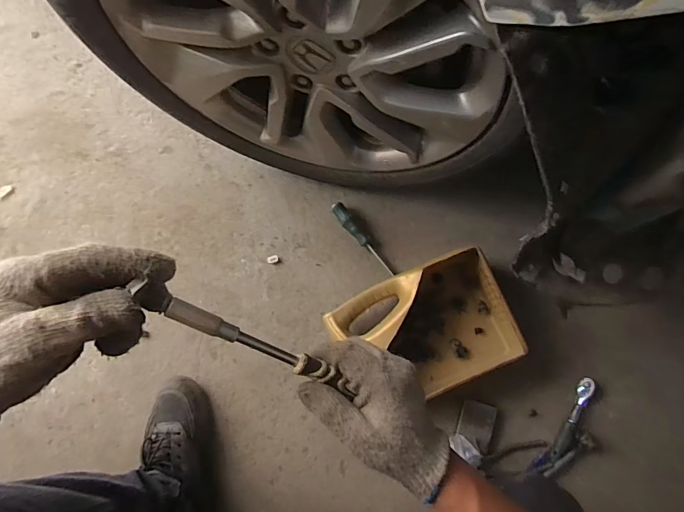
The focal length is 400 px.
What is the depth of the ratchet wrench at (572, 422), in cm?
70.1
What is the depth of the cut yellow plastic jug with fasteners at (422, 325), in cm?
69.5
